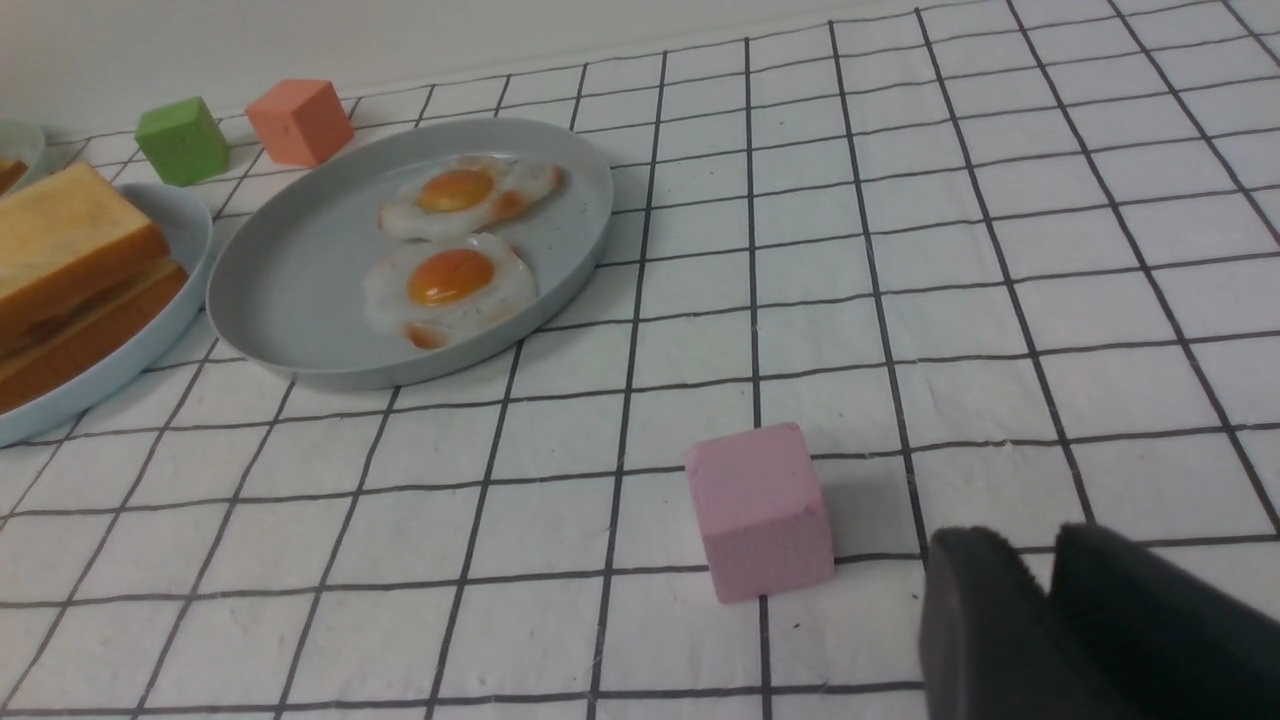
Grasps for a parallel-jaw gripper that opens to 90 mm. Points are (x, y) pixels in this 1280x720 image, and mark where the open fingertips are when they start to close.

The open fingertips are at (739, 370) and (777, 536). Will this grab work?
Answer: No

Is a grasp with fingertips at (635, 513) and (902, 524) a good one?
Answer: Yes

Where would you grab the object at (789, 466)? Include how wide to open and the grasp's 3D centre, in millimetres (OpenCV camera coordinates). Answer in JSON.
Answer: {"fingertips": [[668, 552], [856, 512]], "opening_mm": 58, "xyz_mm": [31, 47, 273]}

